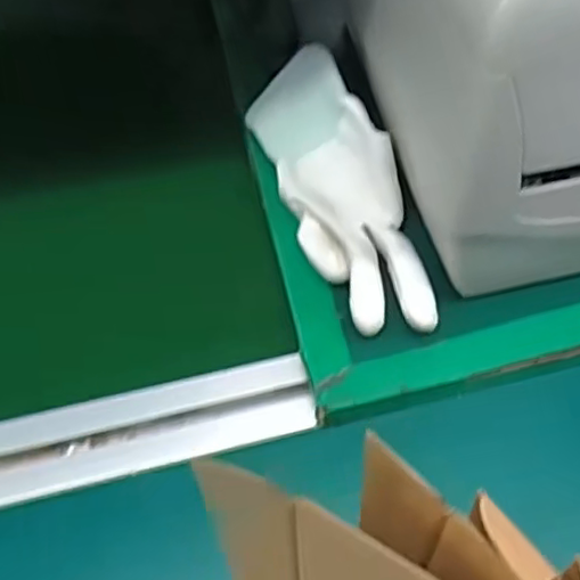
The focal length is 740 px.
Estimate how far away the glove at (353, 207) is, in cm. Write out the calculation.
Edge pixels: (303, 46), (430, 332)
True size ≈ 15.5 cm
Size in the image = sqrt((430 - 303)^2 + (332 - 46)^2) = 313 px
Distance = focal length * true size / size in the image = 740 * 15.5 / 313 = 36.6 cm
